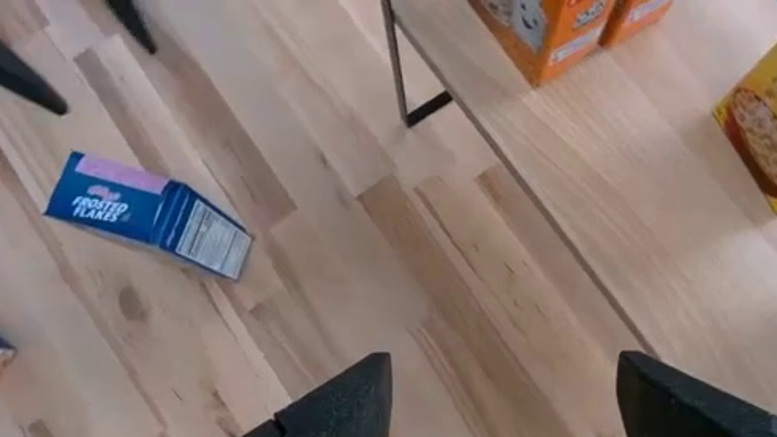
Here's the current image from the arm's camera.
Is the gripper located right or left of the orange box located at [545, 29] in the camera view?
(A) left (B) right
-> (A)
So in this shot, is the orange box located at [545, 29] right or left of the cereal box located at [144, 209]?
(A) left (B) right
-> (B)
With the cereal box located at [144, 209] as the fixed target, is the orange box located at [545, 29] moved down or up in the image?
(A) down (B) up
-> (A)
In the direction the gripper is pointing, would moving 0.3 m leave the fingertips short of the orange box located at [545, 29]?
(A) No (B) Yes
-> (A)
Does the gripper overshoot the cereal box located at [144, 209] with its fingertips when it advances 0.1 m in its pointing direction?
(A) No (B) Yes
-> (A)
